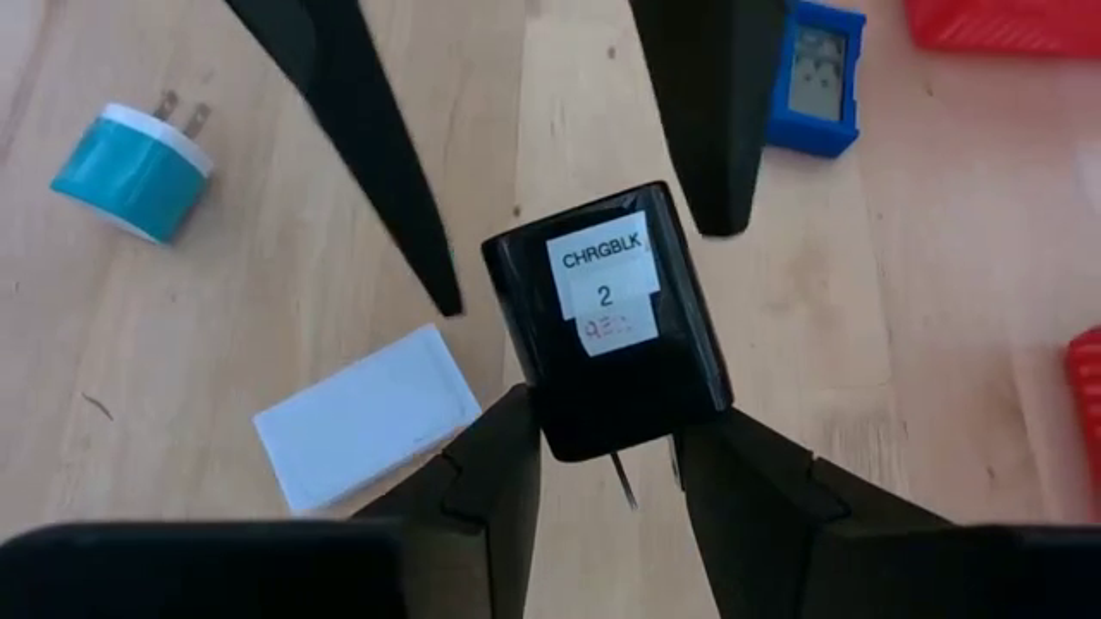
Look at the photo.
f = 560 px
Lengthwise, the white card at column 367, row 420 comes in at around 62 mm.
The width across the white card at column 367, row 420 works out to 35 mm.
Comparing the black charger at column 606, row 322 and the teal plug at column 133, row 171, the smaller distance from the camera belongs to the black charger.
